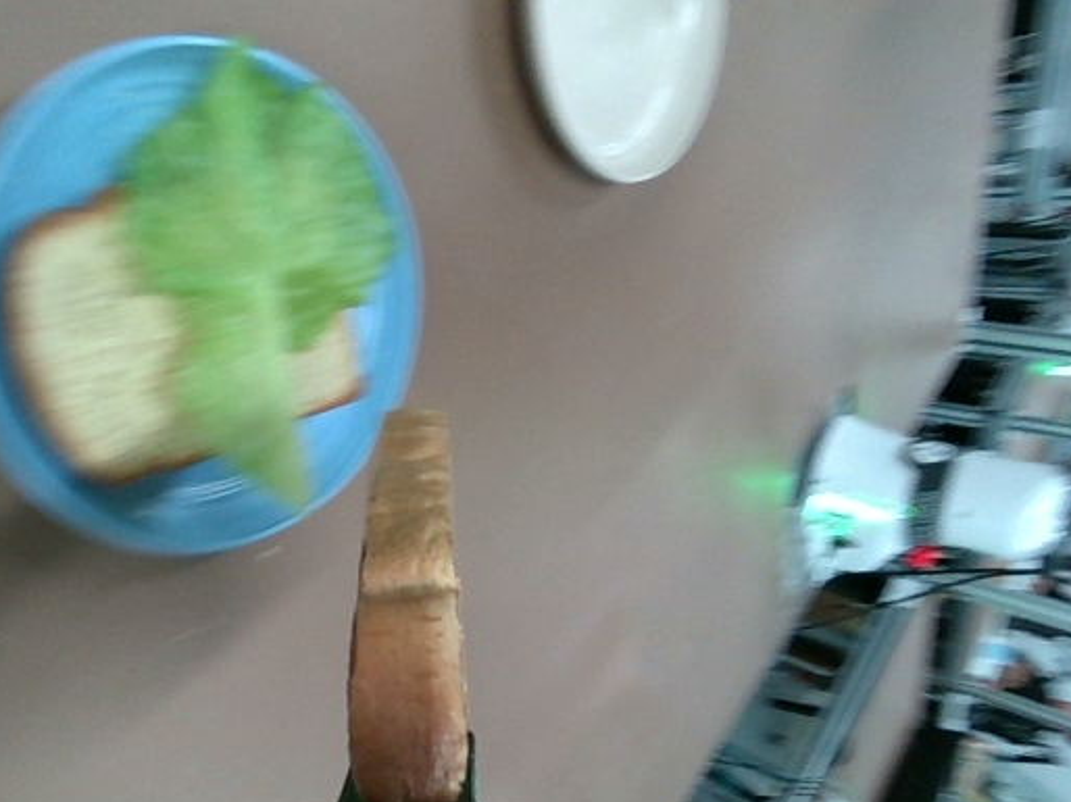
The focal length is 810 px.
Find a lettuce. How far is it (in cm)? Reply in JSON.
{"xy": [257, 221], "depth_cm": 31.6}
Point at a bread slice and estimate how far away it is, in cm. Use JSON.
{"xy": [405, 680], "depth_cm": 12.4}
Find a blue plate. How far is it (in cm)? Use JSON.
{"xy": [57, 148], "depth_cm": 27.7}
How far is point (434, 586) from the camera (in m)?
0.135
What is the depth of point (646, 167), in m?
0.508
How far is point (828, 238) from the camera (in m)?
0.789
